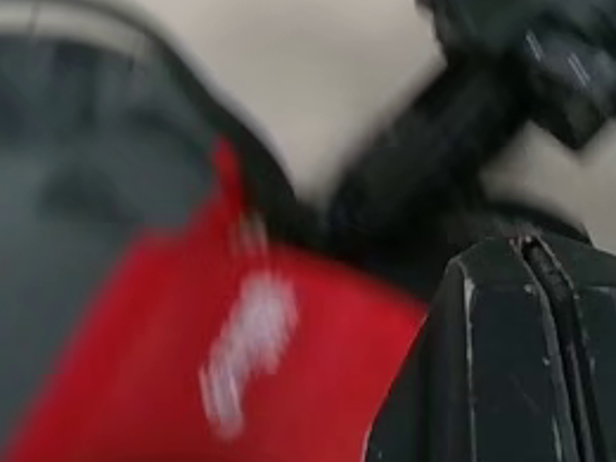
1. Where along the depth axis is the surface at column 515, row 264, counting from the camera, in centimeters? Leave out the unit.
8.4
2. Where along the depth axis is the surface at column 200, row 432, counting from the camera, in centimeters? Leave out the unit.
21.8
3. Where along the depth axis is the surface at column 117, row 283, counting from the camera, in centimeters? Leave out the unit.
25.0
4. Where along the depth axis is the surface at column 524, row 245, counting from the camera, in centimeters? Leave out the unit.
9.0
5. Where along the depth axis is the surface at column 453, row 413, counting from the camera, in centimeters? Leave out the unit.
6.6
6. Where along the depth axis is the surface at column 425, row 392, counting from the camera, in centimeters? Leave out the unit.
7.2
